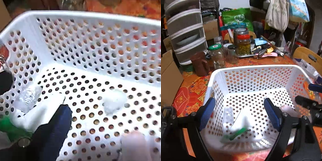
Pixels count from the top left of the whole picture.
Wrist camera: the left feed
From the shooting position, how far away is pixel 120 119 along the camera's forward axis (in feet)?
0.811

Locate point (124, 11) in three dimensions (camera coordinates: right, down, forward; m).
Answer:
(0.109, -0.178, 0.412)

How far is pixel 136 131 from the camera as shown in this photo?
0.220m

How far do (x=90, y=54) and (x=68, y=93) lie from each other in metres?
0.077

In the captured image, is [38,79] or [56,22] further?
[38,79]

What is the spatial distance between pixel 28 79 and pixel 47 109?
0.077 m

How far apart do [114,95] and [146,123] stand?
0.225ft

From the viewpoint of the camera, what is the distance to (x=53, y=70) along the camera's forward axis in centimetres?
34.4

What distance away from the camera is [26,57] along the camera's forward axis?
0.313 m

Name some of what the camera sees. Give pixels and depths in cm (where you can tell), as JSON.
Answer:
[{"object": "basket floor", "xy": [92, 94], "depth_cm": 28.7}, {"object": "pinkish-white packet", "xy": [137, 160], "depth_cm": 19.0}, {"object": "green packet", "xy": [6, 126]}]

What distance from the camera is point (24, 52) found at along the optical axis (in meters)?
0.307

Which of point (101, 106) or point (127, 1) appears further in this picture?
point (127, 1)

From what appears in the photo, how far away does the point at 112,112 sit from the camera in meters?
0.259

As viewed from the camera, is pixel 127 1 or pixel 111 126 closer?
pixel 111 126

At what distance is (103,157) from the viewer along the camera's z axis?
22.4 cm

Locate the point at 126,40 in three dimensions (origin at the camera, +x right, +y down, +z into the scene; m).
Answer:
(0.061, -0.054, 0.223)

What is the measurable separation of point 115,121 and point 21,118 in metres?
0.163

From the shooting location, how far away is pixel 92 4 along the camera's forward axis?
0.465 metres
